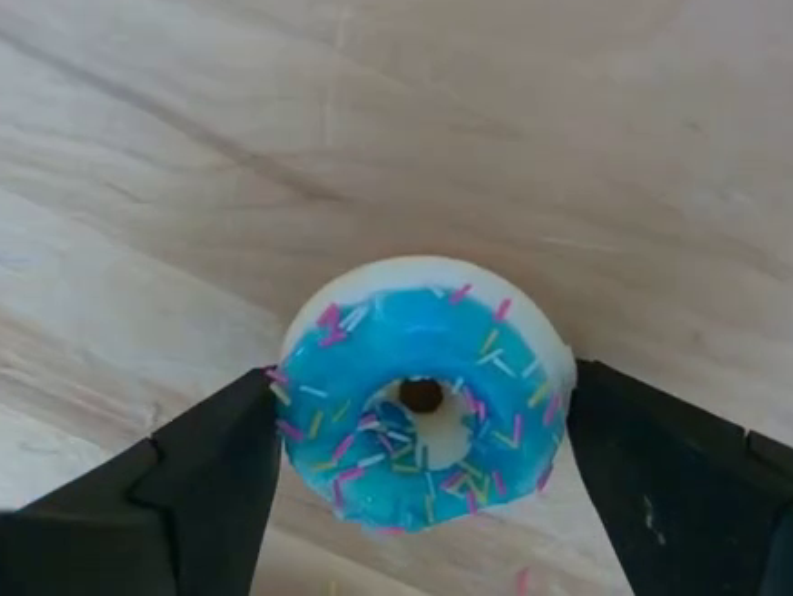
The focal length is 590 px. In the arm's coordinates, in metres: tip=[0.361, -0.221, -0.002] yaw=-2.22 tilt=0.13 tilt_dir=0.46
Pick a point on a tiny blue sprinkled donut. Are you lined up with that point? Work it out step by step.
Tiny blue sprinkled donut: at (414, 418)
Spot straight below the gripper: (420, 377)
Gap right in the picture ≈ -0.001 m
Gap up in the picture ≈ -0.004 m
Picture right, in the arm's axes = (cos(yaw), sin(yaw)) = (cos(-2.22), sin(-2.22)) = (-0.605, -0.797)
Picture up, in the arm's axes = (-sin(yaw), cos(yaw)) = (0.797, -0.605)
Move = gap right · picture right + gap up · picture up = -0.001 · (-0.605, -0.797) + (-0.004) · (0.797, -0.605) = (-0.003, 0.003) m
New position = tip + move = (0.361, -0.221) + (-0.003, 0.003) = (0.358, -0.218) m
Length of the move = √((-0.003)² + 0.003²) = 0.004 m
Lined up (within 0.02 m)? 0.004 < 0.02, so yes
